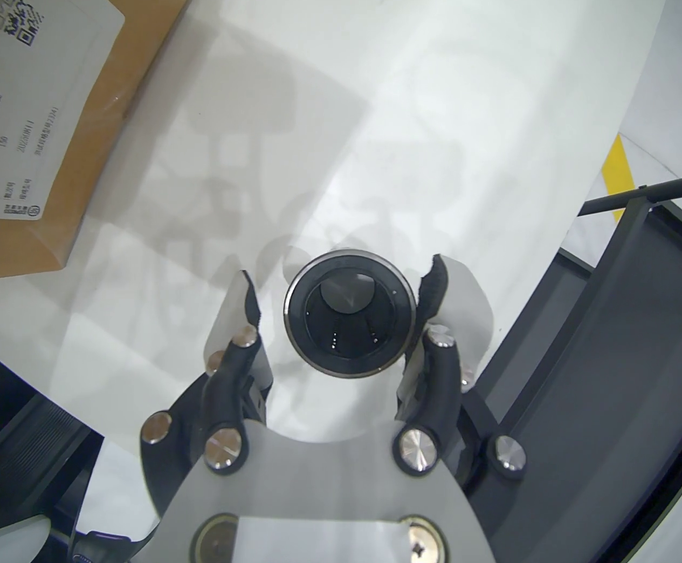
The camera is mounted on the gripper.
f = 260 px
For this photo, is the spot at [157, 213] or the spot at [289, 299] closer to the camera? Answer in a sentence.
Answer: The spot at [289, 299] sits closer.
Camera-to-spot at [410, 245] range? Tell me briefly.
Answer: 16.1 centimeters or so.
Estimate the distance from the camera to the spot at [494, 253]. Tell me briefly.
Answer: Estimated at 16.0 centimeters.
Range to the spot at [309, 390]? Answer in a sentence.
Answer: That's 17.9 centimeters.
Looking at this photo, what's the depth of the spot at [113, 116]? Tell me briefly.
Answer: 14.5 centimeters.
